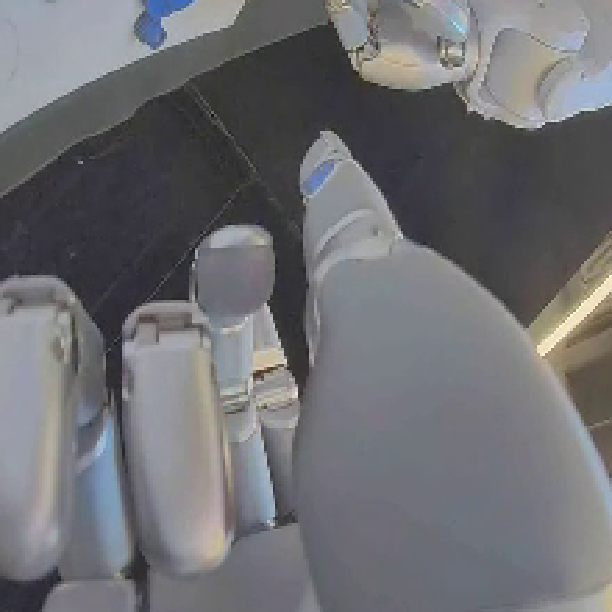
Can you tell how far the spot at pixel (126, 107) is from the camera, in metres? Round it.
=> 0.33 metres or so.
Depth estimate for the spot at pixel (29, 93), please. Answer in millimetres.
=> Roughly 195 millimetres.
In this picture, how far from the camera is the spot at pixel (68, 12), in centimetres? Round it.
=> Looks like 18 centimetres.
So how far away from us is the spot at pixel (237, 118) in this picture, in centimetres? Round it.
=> The depth is 79 centimetres.
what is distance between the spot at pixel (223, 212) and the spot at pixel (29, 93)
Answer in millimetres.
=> 556 millimetres or so.
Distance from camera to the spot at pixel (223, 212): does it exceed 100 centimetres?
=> no
